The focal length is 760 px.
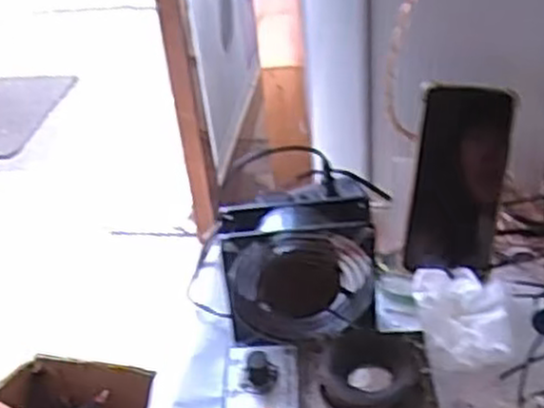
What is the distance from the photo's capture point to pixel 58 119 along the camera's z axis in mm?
1986

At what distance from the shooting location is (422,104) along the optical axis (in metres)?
0.630

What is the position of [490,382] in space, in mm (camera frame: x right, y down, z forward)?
(165, 135, 573)

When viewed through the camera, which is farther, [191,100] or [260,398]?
[191,100]

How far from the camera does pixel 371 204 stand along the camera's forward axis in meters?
0.755

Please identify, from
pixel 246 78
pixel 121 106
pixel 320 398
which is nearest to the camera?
pixel 320 398

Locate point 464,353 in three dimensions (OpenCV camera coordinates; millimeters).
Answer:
(142, 110, 562)

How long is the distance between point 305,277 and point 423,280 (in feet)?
0.317

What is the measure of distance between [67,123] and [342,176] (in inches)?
53.80

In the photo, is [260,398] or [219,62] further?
[219,62]

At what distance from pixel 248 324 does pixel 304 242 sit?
0.080 m

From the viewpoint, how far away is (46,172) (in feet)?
5.915

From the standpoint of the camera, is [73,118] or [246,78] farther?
[73,118]

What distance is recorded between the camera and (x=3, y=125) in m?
1.995

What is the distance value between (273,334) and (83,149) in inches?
52.67

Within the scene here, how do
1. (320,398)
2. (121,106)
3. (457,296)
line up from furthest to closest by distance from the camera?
1. (121,106)
2. (457,296)
3. (320,398)

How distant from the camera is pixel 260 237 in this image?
0.597 meters

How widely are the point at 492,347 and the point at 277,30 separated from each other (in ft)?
2.978

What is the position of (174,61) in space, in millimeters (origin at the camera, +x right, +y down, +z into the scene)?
(-169, -247, 1322)

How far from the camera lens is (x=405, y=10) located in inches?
23.25

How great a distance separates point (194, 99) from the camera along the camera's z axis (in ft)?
4.565

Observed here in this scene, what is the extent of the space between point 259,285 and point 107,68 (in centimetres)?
175.6

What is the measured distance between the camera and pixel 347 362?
54.2 centimetres
